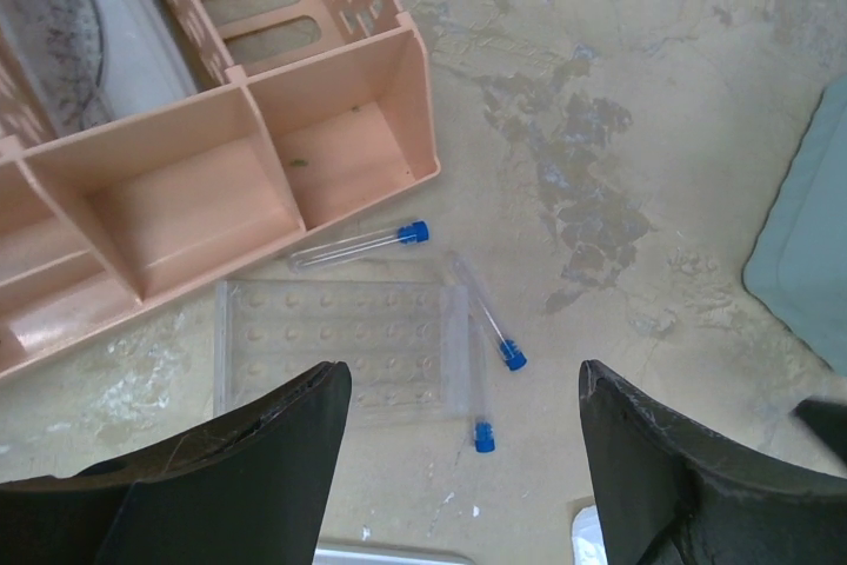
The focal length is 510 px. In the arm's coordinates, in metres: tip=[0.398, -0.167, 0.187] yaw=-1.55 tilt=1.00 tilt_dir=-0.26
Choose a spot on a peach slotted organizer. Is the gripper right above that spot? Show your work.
Peach slotted organizer: at (142, 205)
Where the gripper would land: (361, 355)
Gap right in the image ≈ -0.110 m
Gap up in the image ≈ 0.073 m
Image right, in the arm's axes = (cos(yaw), sin(yaw)) = (cos(-1.55), sin(-1.55)) = (0.021, -1.000)
Image up, in the arm's axes = (-sin(yaw), cos(yaw)) = (1.000, 0.021)
Move = gap right · image right + gap up · image up = -0.110 · (0.021, -1.000) + 0.073 · (1.000, 0.021) = (0.071, 0.112) m
New position = tip + move = (0.398, -0.167) + (0.071, 0.112) = (0.469, -0.055) m
Distance to move = √(0.071² + 0.112²) = 0.133 m
Lined up (within 0.02 m)? 0.133 ≥ 0.02, so no
